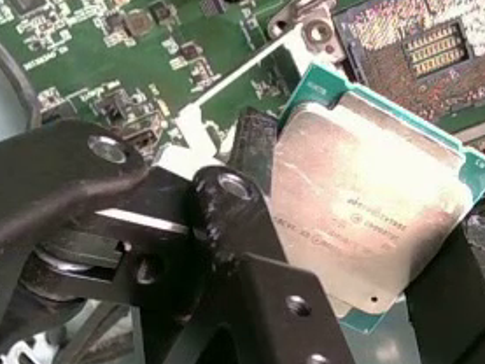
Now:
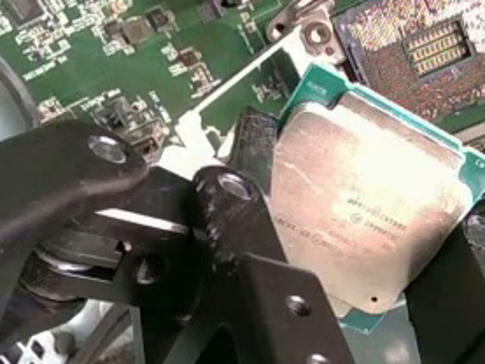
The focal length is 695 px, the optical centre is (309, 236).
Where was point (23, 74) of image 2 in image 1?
[23, 63]
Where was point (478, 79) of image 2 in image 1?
[476, 82]
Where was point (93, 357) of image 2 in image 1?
[84, 349]
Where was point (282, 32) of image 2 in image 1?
[283, 29]
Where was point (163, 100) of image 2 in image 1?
[163, 93]
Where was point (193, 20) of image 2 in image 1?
[195, 14]
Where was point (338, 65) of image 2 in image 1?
[338, 64]
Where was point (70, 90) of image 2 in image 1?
[70, 80]
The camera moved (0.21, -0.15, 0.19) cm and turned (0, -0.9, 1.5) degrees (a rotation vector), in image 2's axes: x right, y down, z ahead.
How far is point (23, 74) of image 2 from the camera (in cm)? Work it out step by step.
Match in image 1: (23, 63)
Lens distortion: small
Without the rotation = (23, 63) rotated by (0, 0.9, -1.5) degrees = (31, 71)
Disparity in x = 31 − 23 = 8 px, too small to triangulate
Depth ≈ 24.2 cm
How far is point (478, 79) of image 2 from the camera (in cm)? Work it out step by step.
Match in image 1: (476, 82)
Lens distortion: small
Without the rotation = (476, 82) rotated by (0, 0.9, -1.5) degrees = (483, 77)
Disparity in x = 483 − 478 = 5 px, too small to triangulate
Depth ≈ 24.4 cm
